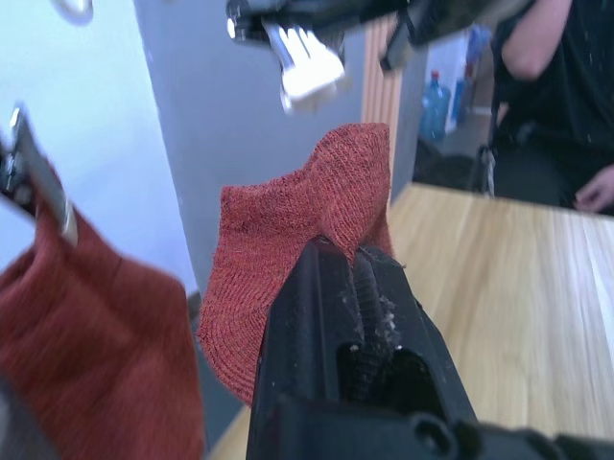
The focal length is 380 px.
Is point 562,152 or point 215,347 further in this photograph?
point 562,152

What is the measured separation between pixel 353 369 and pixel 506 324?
29.9cm

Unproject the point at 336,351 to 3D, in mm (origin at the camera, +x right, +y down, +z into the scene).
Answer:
(5, 19, 60)

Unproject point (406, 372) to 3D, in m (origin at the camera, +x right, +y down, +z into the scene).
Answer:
(0.017, 0.023, 0.061)

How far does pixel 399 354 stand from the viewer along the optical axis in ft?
0.202

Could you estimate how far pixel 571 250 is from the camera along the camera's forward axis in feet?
1.215

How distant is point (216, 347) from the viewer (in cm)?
10.6

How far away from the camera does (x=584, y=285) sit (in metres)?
0.325

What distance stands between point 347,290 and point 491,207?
47.2 cm

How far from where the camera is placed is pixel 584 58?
80.2cm

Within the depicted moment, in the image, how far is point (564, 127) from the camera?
0.851 meters

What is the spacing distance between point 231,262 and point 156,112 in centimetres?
105.0

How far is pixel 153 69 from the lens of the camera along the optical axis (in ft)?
3.098

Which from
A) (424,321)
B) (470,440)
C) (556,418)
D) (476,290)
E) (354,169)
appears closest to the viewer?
(470,440)

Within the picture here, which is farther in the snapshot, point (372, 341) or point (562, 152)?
point (562, 152)

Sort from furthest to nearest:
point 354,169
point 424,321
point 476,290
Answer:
point 476,290 > point 354,169 > point 424,321

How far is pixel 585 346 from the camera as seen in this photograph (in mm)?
272

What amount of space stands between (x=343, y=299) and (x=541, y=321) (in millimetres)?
304

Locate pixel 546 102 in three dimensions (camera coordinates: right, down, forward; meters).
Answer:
(0.555, -0.296, 0.848)

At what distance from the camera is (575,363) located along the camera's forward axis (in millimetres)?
262

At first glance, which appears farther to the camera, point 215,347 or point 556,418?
point 556,418

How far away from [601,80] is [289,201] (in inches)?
39.72

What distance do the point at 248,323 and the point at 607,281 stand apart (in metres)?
0.355
